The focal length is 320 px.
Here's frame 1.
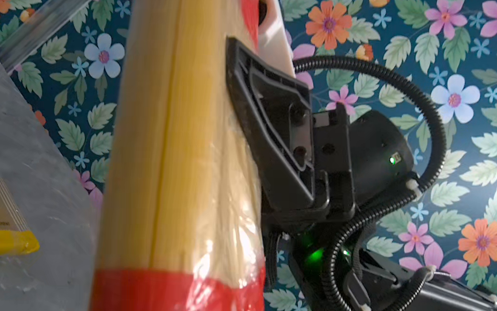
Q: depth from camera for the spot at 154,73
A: Seen from the camera, the spot at 154,73 lies at a depth of 8cm.
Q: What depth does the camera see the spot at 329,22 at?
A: The spot at 329,22 is at a depth of 68cm.
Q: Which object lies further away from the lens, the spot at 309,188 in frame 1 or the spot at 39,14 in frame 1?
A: Given the spot at 309,188 in frame 1 and the spot at 39,14 in frame 1, the farther one from the lens is the spot at 39,14 in frame 1.
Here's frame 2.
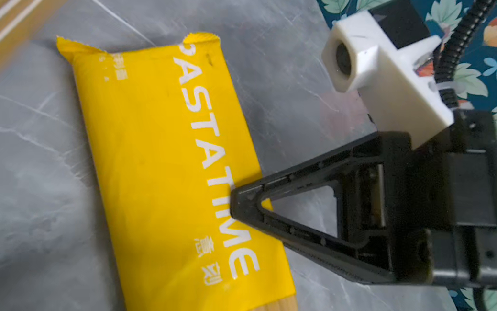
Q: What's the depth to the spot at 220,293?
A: The camera depth at the spot at 220,293 is 14cm.
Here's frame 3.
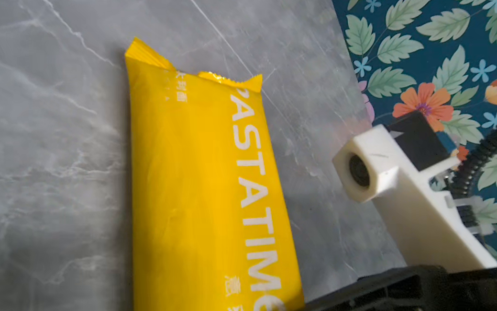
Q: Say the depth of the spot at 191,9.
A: Measured from the camera, the spot at 191,9 is 27cm away.
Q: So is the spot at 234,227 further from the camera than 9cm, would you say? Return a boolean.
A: true
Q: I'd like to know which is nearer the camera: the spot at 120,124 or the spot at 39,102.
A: Between the spot at 120,124 and the spot at 39,102, the one more in the foreground is the spot at 39,102.
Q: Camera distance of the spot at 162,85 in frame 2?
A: Along the camera's viewing axis, the spot at 162,85 in frame 2 is 17cm out.
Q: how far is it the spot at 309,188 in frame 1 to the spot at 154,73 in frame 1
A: Measured point to point, the spot at 309,188 in frame 1 and the spot at 154,73 in frame 1 are 10cm apart.
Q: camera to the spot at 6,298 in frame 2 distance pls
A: The distance between the camera and the spot at 6,298 in frame 2 comes out to 12cm.
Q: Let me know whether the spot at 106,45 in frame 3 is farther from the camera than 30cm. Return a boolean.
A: false
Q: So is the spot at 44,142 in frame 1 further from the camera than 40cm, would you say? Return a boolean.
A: true
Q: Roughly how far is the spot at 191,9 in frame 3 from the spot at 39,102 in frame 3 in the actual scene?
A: Straight-line distance, the spot at 191,9 in frame 3 to the spot at 39,102 in frame 3: 16cm.
